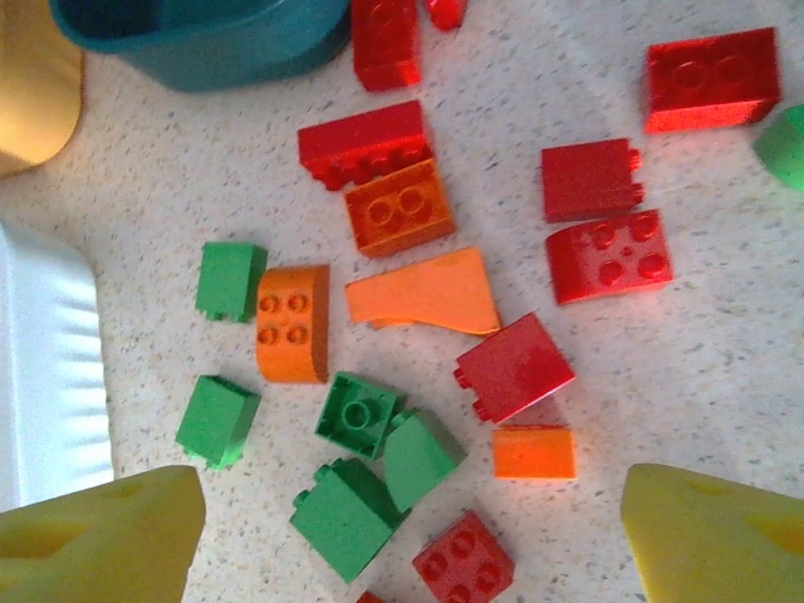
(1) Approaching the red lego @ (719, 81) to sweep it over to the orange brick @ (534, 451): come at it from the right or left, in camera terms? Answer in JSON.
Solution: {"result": "right"}
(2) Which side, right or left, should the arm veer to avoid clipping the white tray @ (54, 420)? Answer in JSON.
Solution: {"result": "right"}
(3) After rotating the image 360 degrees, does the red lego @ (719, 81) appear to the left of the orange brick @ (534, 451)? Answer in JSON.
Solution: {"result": "no"}
